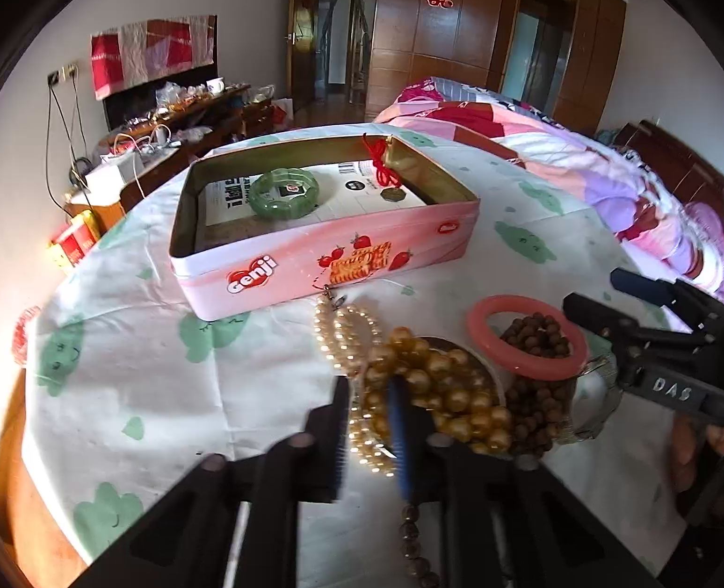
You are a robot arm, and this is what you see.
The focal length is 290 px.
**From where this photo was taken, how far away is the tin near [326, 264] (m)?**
0.159 metres

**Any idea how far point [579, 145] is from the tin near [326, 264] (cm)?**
105.8 centimetres

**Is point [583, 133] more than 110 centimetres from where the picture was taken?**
yes

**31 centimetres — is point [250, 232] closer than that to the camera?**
yes

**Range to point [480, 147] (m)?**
0.531 metres

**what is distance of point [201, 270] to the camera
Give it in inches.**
4.9 inches

